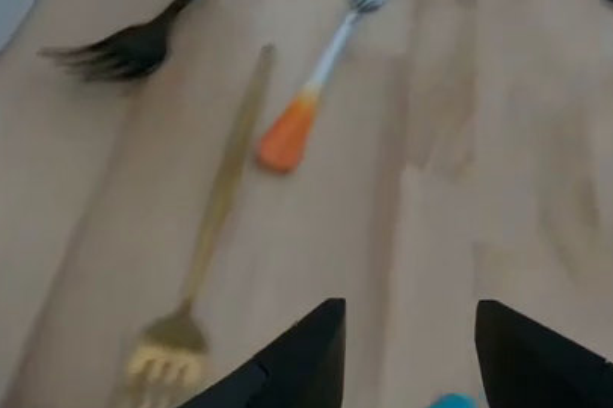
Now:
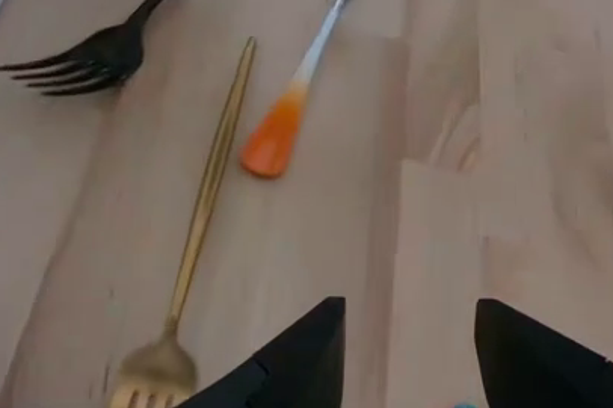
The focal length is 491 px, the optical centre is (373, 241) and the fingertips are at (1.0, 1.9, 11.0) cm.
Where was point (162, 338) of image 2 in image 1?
[177, 313]
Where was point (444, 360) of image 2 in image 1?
[438, 352]
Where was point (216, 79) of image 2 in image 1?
[234, 79]
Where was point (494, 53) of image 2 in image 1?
[489, 75]
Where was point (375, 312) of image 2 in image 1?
[374, 308]
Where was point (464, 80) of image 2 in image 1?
[461, 97]
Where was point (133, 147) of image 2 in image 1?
[155, 136]
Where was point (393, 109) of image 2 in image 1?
[396, 119]
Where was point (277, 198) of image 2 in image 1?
[287, 193]
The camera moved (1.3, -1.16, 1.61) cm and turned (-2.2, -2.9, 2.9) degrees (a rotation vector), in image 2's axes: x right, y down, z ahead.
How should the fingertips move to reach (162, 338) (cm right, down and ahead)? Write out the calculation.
Same point in image 1: (177, 313)
Lens distortion: small
With the camera's turn undone = (177, 313) rotated by (2.2, 2.9, -2.9) degrees = (209, 302)
Parallax in x = 209 - 162 = 47 px
Pixels from centre = 209 - 373 = -164 px
Depth = (focal length * move right - pixels from centre * move ahead) / parallax = (491 * 1.3 - (-164) * 1.61) / 47 = (638.3 - (-264.04)) / 47 = 902.34 / 47 = 19.2 cm
Right of the camera = (x - centre x) * depth / focal length = (162 - 373) * 19.2 / 491 = -8.3 cm
Down from the camera = (y - centre y) * depth / focal length = (338 - 241) * 19.2 / 491 = 3.8 cm
From the fingertips = (right, down, depth) - fingertips = (-8.3, 3.8, 19.2) - (1.0, 1.9, 11.0) = (-9.3, 1.9, 8.2) cm
Would closing now pinch that exact spot? no
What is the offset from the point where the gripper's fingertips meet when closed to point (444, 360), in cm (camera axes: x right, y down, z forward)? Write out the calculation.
Same point in image 1: (438, 352)
Lens distortion: small
With the camera's turn undone = (438, 352) rotated by (2.2, 2.9, -2.9) degrees = (468, 329)
Parallax in y = 329 - 360 = -31 px
Pixels from centre = 329 - 241 = 88 px
Depth = (focal length * move down - pixels from centre * move ahead) / parallax = (491 * (-1.16) - 88 * 1.61) / (-31) = (-569.56 - 141.68) / (-31) = -711.24 / (-31) = 22.9 cm
Right of the camera = (x - centre x) * depth / focal length = (444 - 373) * 22.9 / 491 = 3.3 cm
Down from the camera = (y - centre y) * depth / focal length = (360 - 241) * 22.9 / 491 = 5.6 cm
From the fingertips = (right, down, depth) - fingertips = (3.3, 5.6, 22.9) - (1.0, 1.9, 11.0) = (2.3, 3.7, 11.9) cm
Would closing now pinch that exact spot? no
